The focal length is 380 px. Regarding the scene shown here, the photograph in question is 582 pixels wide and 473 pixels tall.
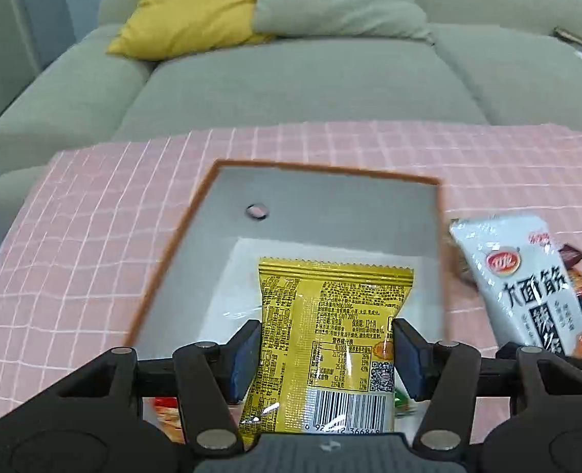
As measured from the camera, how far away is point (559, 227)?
41.6 centimetres

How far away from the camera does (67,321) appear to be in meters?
0.381

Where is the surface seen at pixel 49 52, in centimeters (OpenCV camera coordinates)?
(-178.9, -131.6, 212.7)

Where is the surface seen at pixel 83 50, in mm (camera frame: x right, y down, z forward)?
(-567, -491, 823)

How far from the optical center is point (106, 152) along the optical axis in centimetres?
60.8

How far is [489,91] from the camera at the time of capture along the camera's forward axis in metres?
0.673

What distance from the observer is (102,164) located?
0.581m

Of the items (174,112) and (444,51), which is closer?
(174,112)

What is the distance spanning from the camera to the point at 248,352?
0.121m

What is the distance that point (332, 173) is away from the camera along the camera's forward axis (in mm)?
346

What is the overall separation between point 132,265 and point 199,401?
393 mm

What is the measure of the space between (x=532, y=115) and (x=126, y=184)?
74.0 cm

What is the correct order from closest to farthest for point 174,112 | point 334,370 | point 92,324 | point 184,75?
point 334,370 → point 92,324 → point 174,112 → point 184,75

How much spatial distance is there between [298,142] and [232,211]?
215 mm

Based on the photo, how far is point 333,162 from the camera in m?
0.533

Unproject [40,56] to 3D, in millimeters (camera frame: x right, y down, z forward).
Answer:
(-1896, -1311, 2142)

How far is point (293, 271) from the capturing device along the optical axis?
158 millimetres

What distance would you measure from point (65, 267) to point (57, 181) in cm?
21.7

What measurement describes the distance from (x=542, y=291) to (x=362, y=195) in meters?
0.221

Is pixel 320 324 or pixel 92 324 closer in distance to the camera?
pixel 320 324

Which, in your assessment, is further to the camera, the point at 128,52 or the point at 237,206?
the point at 128,52

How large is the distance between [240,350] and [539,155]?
61.4 cm

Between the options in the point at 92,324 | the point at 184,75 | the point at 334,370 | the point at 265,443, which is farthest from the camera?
the point at 184,75
